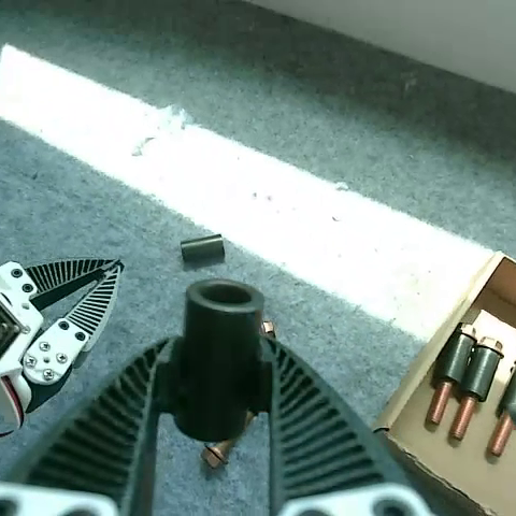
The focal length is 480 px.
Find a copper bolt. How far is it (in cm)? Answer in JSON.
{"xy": [469, 402], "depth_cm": 33.4}
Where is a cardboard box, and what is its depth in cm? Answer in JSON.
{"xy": [514, 306], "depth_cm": 37.3}
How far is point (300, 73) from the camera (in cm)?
48.9
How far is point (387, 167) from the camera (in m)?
0.437
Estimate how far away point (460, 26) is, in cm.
44.2
